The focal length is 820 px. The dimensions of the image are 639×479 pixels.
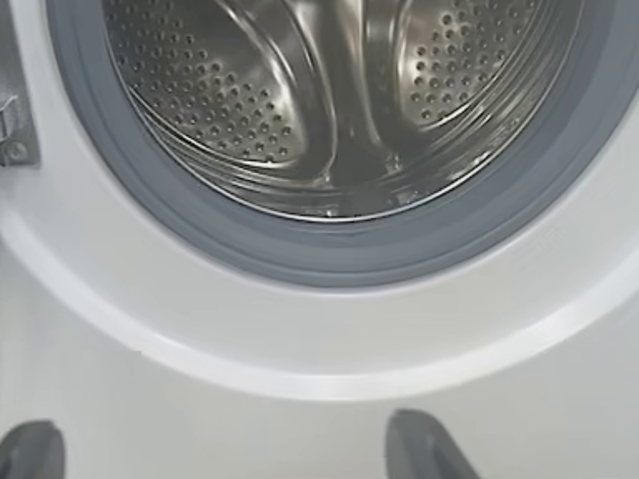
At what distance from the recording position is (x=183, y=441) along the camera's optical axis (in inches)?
21.42

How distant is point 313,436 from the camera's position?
1.800 feet

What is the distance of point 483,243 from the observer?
507mm

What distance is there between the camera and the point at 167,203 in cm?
47.7

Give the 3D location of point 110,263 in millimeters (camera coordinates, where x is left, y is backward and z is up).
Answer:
(127, -490, -15)

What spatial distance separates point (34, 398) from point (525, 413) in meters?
0.322

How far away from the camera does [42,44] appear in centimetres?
42.6

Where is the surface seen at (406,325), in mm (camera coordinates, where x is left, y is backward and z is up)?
(-54, -532, -56)

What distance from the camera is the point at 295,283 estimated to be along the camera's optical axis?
51.3cm

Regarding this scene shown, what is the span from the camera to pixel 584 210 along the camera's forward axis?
0.503 metres

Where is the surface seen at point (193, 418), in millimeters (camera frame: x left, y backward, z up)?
(84, -534, -119)

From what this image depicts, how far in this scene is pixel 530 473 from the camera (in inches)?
22.76

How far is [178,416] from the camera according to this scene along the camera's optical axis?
1.750 ft
